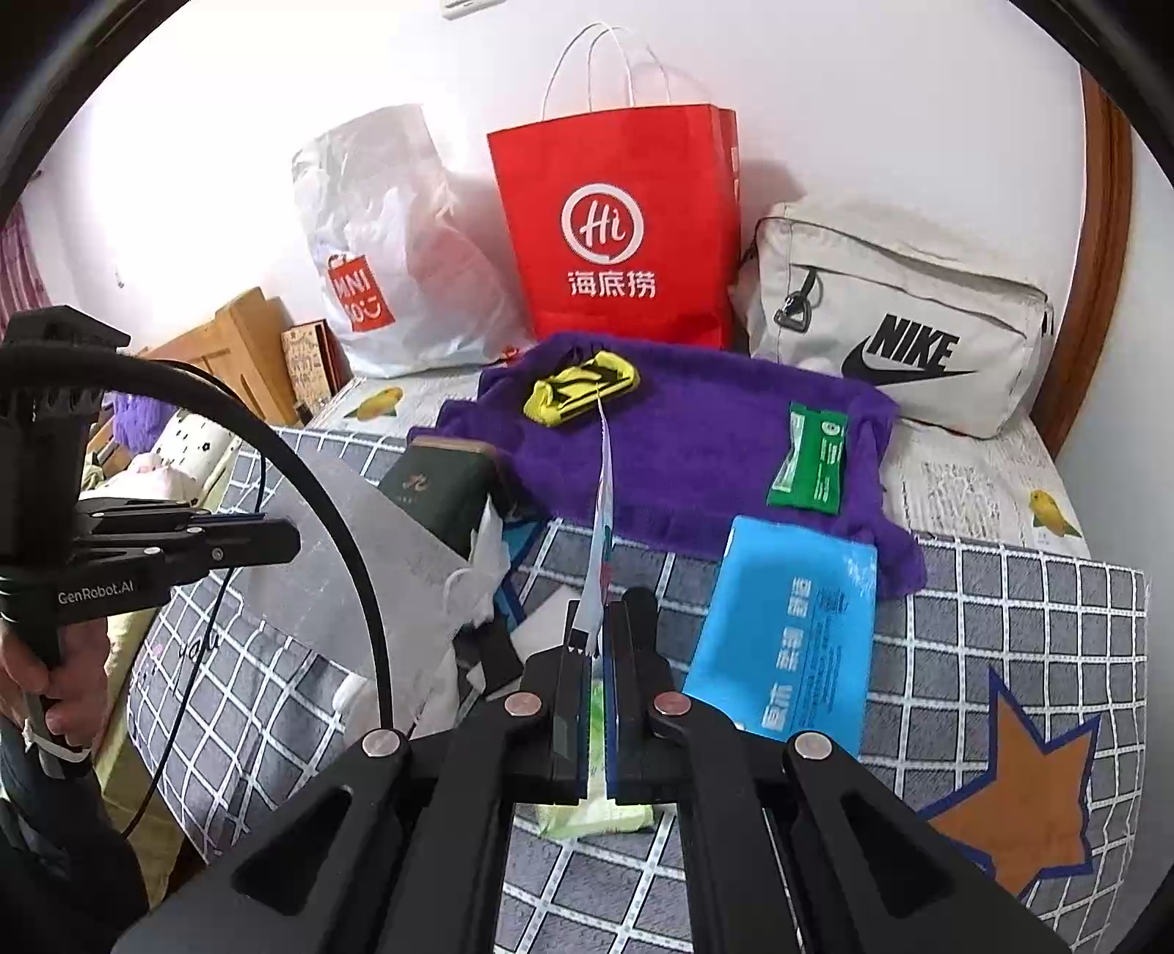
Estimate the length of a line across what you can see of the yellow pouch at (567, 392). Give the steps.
Actual size: about 11.1 cm
Edge pixels: (523, 413), (631, 364)
Apparent size = sqrt((631 - 523)^2 + (413 - 364)^2) = 119 px
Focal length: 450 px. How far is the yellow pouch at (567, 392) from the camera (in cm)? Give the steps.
Distance from the camera = focal length * actual size / apparent size = 450 * 11.1 / 119 = 42.0 cm
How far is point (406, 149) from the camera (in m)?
0.322
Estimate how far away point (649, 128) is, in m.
0.291
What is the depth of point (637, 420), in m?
0.399
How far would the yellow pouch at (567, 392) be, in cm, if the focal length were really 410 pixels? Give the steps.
Distance from the camera = focal length * actual size / apparent size = 410 * 11.1 / 119 = 38.2 cm
